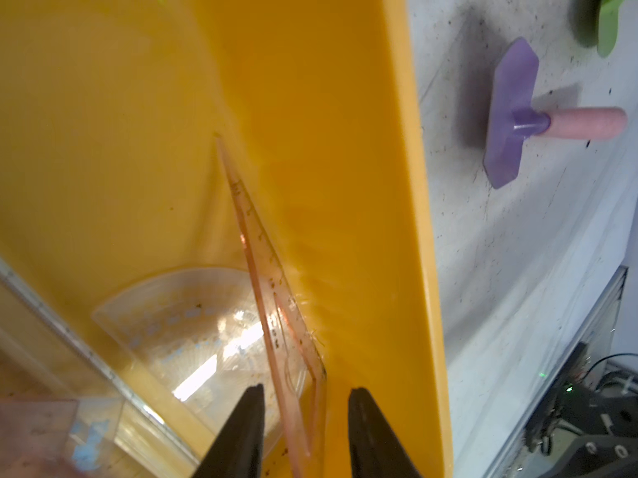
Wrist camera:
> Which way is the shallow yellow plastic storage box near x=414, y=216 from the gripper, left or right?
Looks like right.
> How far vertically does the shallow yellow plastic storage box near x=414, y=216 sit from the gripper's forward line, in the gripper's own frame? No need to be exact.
The shallow yellow plastic storage box near x=414, y=216 is 6 centimetres up.
